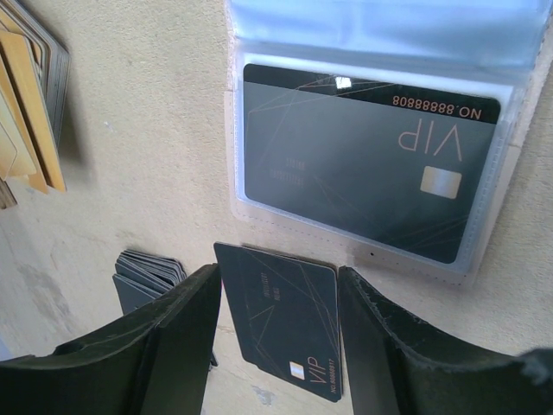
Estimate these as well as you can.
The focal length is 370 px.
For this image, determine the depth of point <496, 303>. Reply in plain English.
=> Point <496, 303> is at a depth of 12.8 centimeters.
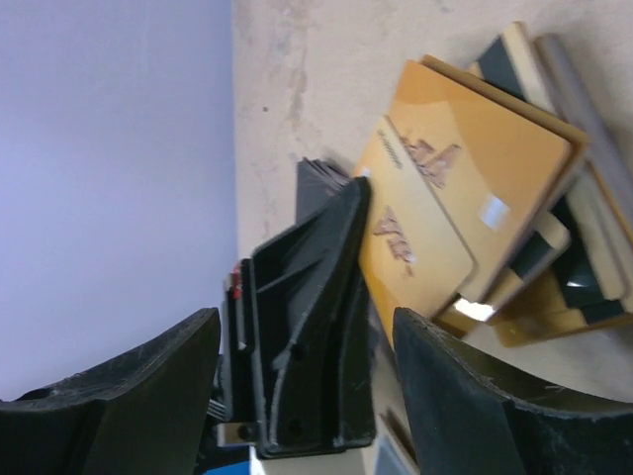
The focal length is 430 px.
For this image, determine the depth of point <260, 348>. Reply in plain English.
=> Point <260, 348> is at a depth of 20.6 centimeters.
